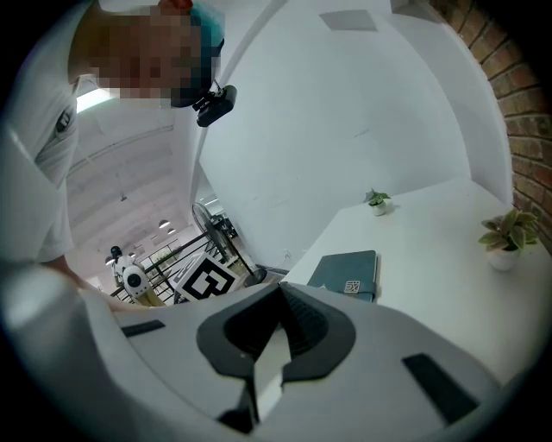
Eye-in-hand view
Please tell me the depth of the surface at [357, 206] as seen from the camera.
0.57 m
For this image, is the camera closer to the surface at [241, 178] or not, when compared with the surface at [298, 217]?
no
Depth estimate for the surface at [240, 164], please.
1.23 m
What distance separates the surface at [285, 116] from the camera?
0.70 m
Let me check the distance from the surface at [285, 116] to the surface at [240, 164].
0.69 m
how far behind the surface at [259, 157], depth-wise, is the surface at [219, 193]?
0.89 m
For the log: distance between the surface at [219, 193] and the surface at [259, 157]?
1.17 m
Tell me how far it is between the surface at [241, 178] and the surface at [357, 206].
1.13 m
